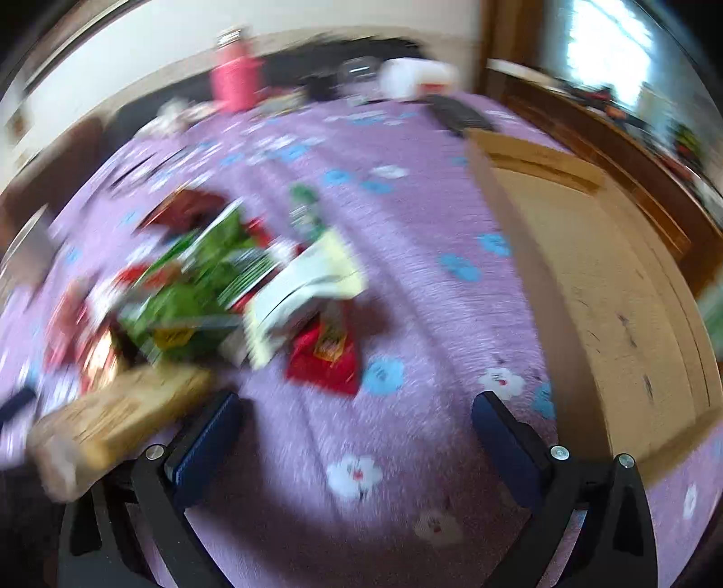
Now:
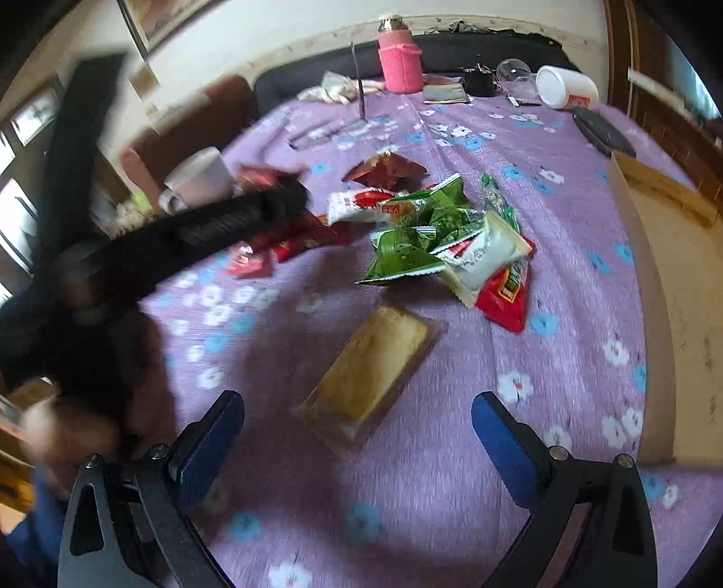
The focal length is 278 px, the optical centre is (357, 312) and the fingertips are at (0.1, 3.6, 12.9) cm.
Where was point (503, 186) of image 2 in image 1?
[320, 197]
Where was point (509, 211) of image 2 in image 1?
[320, 229]
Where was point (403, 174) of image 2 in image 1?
[199, 209]
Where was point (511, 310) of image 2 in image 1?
[335, 370]
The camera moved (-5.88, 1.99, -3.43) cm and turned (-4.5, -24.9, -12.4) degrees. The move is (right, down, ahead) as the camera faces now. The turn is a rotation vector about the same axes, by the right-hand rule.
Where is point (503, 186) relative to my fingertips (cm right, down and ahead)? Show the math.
Same point in image 1: (320, 197)
Lens distortion: too large to triangulate
Depth by eye ≈ 20.8 cm
Right of the camera ≈ 13.2 cm
Down from the camera ≈ -11.4 cm
From the fingertips = (right, down, depth) − fingertips = (13.2, -11.4, 20.8) − (0.1, 3.6, 12.9) = (13.1, -15.0, 7.9) cm
Is that point where the fingertips would close? no
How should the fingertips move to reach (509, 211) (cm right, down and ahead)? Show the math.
Same point in image 1: (320, 229)
Lens distortion: too large to triangulate
Depth by eye ≈ 17.7 cm
Right of the camera ≈ 11.5 cm
Down from the camera ≈ -7.6 cm
From the fingertips = (right, down, depth) − fingertips = (11.5, -7.6, 17.7) − (0.1, 3.6, 12.9) = (11.4, -11.2, 4.8) cm
Is that point where the fingertips would close? no
